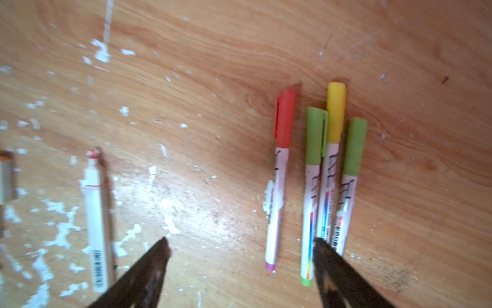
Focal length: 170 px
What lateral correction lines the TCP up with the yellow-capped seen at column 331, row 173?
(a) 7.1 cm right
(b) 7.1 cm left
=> a
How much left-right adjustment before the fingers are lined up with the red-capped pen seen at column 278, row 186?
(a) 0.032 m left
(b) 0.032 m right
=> b
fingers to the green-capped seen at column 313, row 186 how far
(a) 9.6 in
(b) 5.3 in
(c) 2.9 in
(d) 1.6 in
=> c
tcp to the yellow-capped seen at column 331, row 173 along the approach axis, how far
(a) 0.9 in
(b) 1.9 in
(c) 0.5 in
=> b
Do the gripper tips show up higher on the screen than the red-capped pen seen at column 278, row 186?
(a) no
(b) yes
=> a
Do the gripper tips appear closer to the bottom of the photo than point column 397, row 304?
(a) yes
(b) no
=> b
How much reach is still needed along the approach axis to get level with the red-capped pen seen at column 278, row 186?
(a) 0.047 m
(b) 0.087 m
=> a
